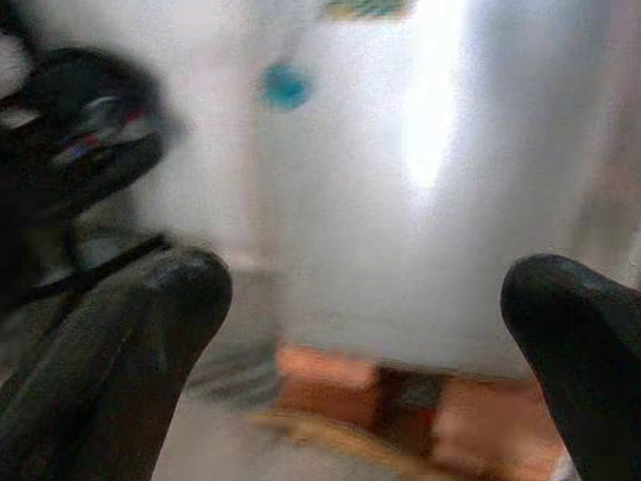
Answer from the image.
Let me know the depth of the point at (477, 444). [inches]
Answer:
32.1 in.
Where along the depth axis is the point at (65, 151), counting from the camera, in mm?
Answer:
1053 mm.
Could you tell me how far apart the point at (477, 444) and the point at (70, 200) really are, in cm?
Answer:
92.3 cm.
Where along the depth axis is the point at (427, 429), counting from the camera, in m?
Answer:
0.917 m.
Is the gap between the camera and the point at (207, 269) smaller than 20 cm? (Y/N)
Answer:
Y.
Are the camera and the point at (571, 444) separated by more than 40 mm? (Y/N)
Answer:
Y.
